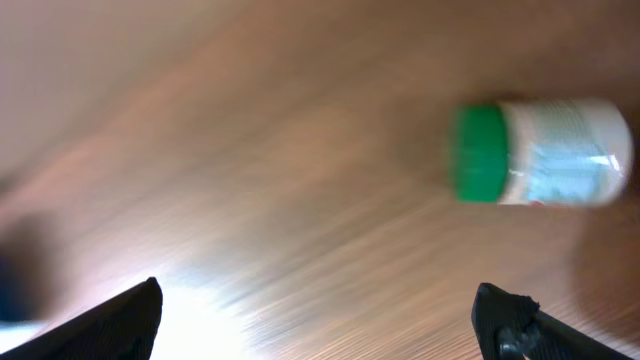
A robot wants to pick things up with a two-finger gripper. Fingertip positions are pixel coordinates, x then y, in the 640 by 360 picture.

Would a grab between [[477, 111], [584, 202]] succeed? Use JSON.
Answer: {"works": false, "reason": "slips"}

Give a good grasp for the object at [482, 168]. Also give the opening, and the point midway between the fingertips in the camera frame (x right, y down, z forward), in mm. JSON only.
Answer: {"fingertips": [[527, 92], [531, 221]], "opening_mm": 83, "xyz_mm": [136, -15, 206]}

